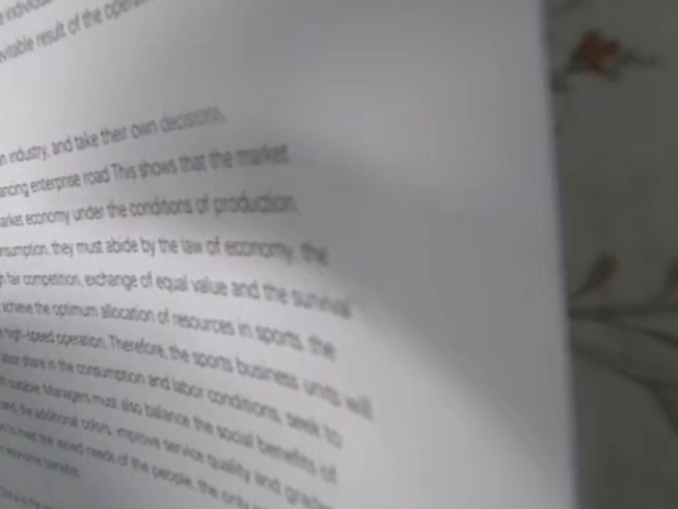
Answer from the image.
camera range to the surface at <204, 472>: 13.1 cm.
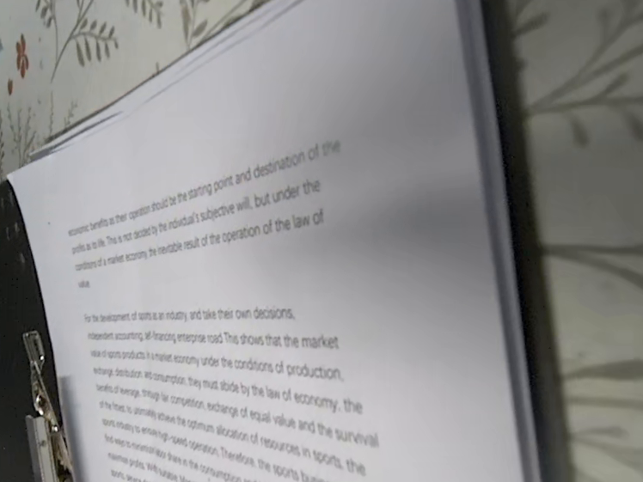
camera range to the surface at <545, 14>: 9.2 cm.
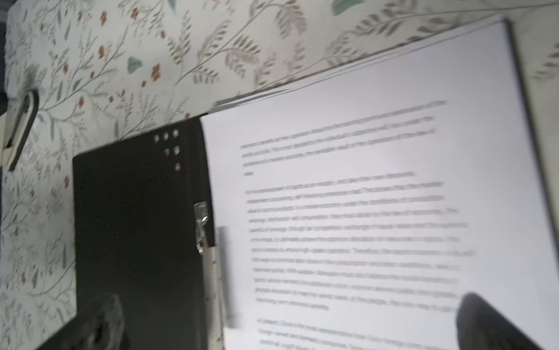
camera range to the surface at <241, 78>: 26.5 cm.
